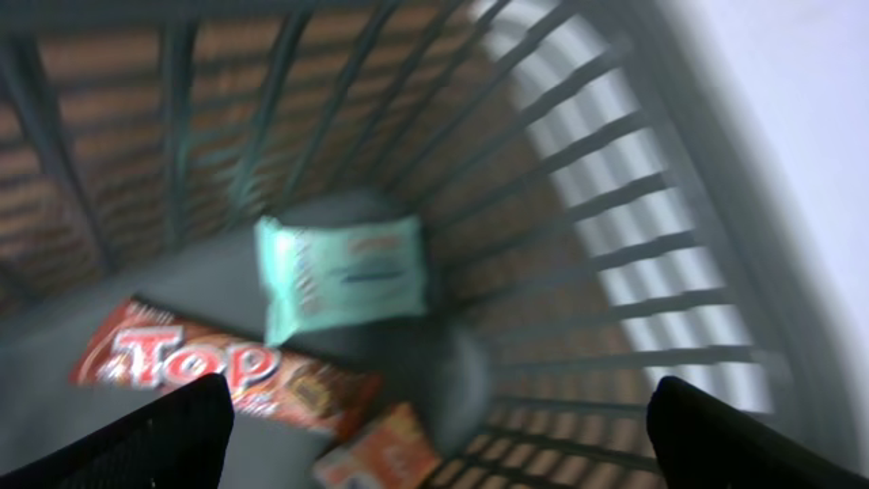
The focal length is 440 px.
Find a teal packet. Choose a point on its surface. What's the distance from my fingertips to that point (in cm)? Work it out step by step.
Where the fingertips would meet: pixel (433, 401), depth ≈ 9.5 cm
Teal packet: pixel (342, 276), depth ≈ 34.4 cm
Forward = object depth − fingertip depth = 34.4 − 9.5 = 24.9 cm
Right of the fingertips ≈ -7.3 cm
Down from the fingertips ≈ -0.9 cm
Straight-line distance = √(forward² + right² + down²) = √(24.9² + (-7.3)² + (-0.9)²) = 26.0 cm
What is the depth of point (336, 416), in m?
0.315
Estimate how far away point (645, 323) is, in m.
0.271
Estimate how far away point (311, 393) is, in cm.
30.7
